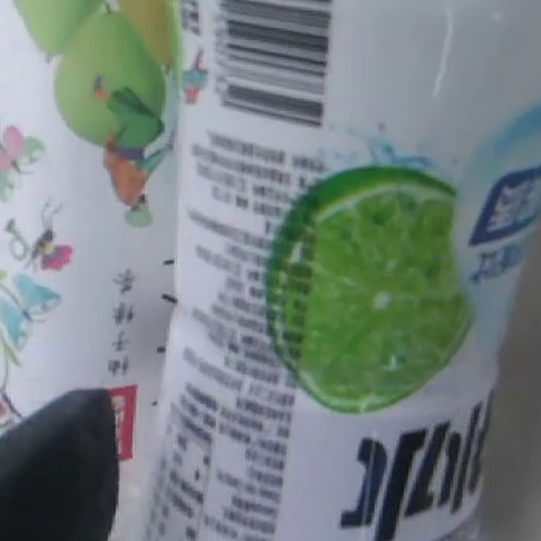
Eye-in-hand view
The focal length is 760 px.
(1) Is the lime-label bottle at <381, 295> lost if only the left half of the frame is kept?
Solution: yes
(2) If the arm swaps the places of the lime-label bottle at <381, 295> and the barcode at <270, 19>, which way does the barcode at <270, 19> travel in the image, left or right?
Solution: right
